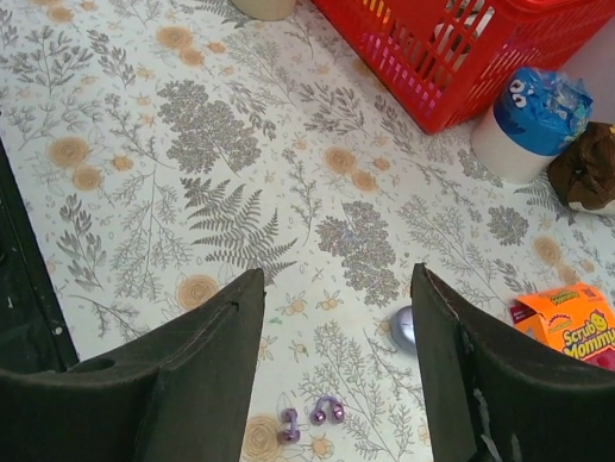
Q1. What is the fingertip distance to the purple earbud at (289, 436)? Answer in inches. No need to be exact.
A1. 12 inches

